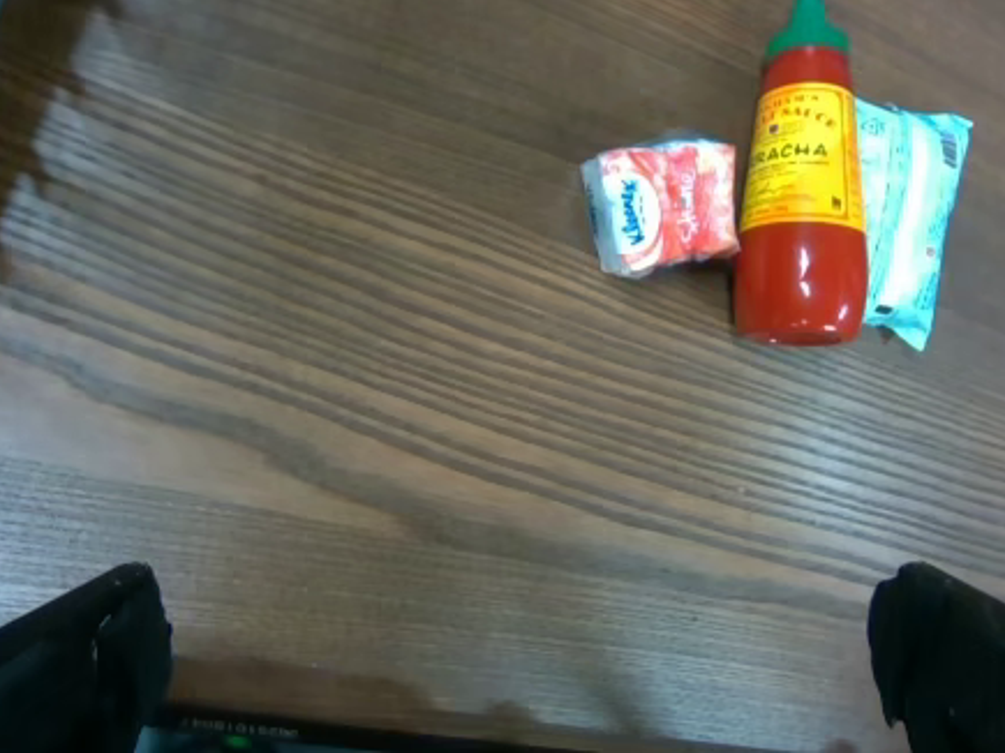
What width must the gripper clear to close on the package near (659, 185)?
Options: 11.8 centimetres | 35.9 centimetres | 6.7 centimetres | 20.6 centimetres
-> 6.7 centimetres
